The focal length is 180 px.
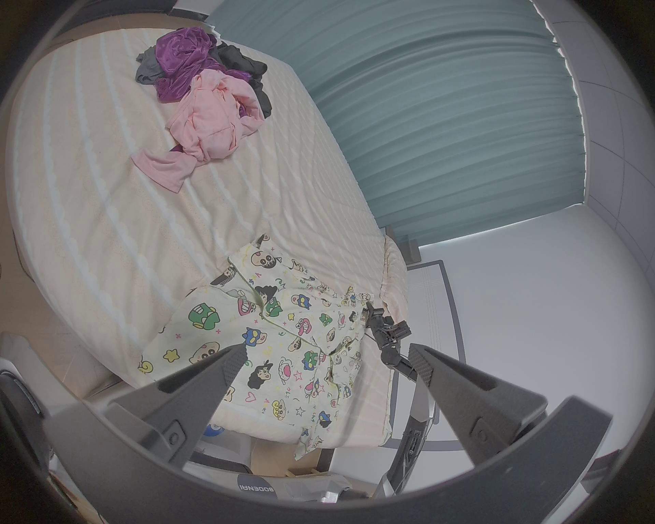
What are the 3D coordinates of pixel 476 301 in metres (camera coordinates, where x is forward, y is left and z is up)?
(1.061, -1.126, -0.298)

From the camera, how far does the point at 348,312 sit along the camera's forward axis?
2.076 feet

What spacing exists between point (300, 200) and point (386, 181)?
1.222 m

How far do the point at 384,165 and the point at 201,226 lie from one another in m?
1.528

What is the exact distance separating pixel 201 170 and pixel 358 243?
77.7 centimetres

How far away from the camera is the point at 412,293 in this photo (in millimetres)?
1407

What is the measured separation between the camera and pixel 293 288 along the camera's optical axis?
42.5 centimetres

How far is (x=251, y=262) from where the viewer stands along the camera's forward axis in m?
0.321

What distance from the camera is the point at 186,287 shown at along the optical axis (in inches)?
9.06

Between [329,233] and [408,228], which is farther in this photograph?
[408,228]

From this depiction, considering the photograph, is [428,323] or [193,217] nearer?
[193,217]

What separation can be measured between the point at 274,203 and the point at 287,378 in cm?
43.0

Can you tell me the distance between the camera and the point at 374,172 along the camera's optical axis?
4.707 ft

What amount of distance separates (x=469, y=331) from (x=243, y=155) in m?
1.504

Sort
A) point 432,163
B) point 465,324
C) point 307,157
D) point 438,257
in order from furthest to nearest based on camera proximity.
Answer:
point 438,257
point 432,163
point 465,324
point 307,157

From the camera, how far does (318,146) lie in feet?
2.659

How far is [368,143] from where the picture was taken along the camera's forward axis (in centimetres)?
128.1

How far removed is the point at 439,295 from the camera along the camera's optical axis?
4.151 feet

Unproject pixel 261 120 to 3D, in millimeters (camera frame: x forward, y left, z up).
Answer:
(400, 184, 399)

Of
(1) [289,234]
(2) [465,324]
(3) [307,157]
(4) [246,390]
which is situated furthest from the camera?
(2) [465,324]

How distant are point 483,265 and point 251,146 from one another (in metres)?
1.820

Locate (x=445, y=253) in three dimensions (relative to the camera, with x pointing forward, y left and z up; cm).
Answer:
(154.5, -118.3, 8.1)

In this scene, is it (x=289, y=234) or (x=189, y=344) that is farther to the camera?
(x=289, y=234)
